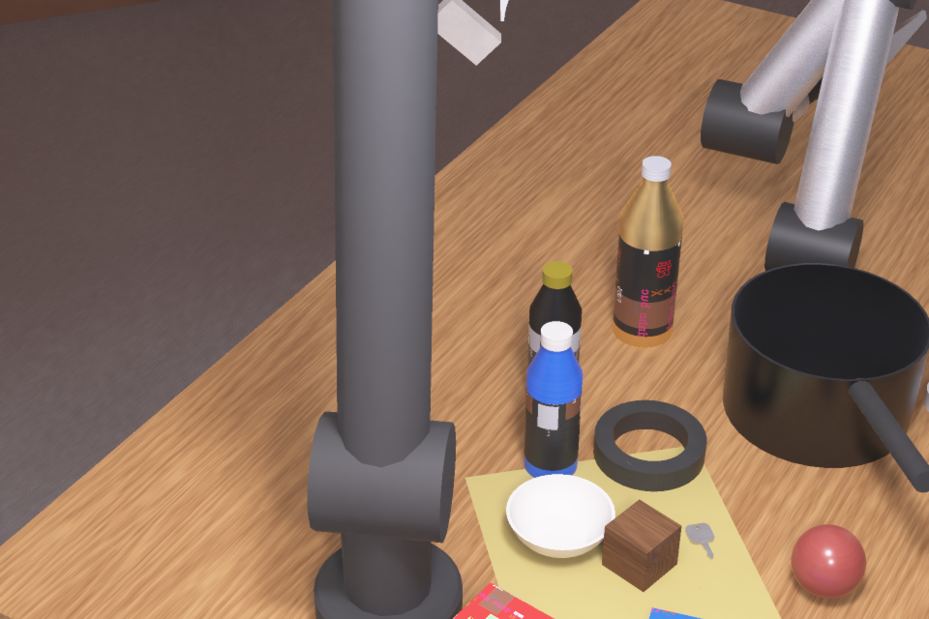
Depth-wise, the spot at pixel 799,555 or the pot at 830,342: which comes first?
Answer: the spot at pixel 799,555
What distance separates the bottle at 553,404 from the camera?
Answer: 1.47 m
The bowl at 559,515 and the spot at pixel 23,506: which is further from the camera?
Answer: the spot at pixel 23,506
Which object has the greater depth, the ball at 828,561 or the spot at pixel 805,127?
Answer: the spot at pixel 805,127
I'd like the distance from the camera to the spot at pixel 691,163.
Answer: 2.03 m
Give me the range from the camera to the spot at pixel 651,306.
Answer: 1.67 m
